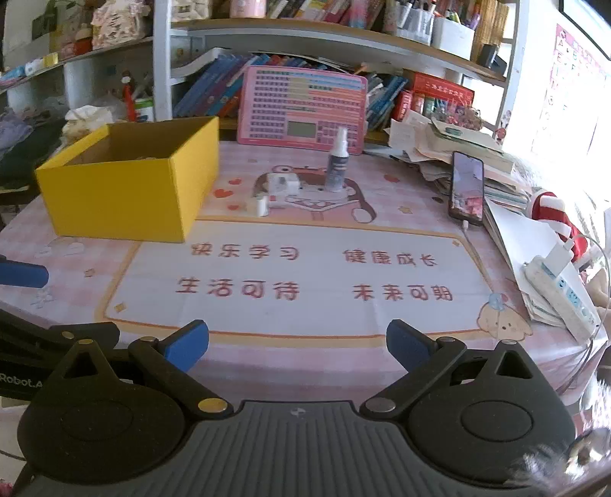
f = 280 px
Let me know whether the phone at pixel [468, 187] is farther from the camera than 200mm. Yes
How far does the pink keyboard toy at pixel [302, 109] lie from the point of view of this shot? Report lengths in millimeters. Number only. 645
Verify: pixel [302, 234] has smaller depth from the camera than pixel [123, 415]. No
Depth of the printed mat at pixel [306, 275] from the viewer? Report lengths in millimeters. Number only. 332
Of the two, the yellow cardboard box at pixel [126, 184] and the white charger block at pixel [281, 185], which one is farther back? white charger block
